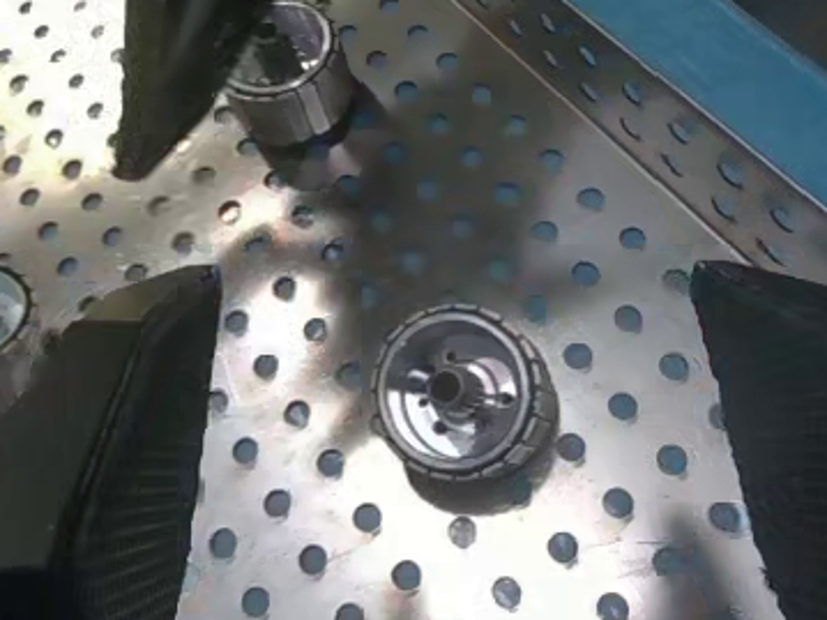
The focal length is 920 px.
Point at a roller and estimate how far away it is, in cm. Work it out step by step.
Position in the image: (464, 390)
Edges: (406, 324), (516, 471)
Size in the image = √((516 - 406)² + (471 - 324)²) = 184 px
Actual size ≈ 4.0 cm
Depth = focal length · actual size / size in the image = 920 · 4.0 / 184 = 20.0 cm
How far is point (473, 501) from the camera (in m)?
0.193
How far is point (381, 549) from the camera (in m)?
0.192
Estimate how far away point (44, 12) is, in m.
0.297
